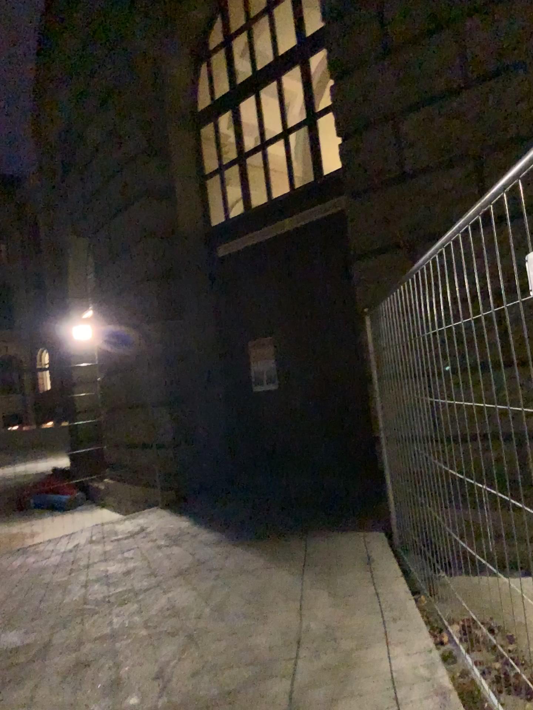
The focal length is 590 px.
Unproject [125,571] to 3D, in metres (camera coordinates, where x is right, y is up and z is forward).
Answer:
(-1.05, -1.67, 4.41)

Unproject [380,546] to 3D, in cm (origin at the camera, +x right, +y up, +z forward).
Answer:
(82, -142, 421)

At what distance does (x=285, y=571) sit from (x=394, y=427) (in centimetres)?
121

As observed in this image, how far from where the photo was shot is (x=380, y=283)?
471cm

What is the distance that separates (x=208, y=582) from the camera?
392cm

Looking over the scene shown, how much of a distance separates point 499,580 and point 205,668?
1.53 meters

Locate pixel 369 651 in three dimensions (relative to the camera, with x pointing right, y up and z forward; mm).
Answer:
(486, -1425, 2771)

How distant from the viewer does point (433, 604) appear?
2904mm

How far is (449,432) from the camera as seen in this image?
2328mm

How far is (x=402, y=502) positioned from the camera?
3.72m

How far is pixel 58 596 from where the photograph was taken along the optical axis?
13.4ft

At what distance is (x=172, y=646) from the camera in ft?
10.1

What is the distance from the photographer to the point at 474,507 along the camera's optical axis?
2.11m

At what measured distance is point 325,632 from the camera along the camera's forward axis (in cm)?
302
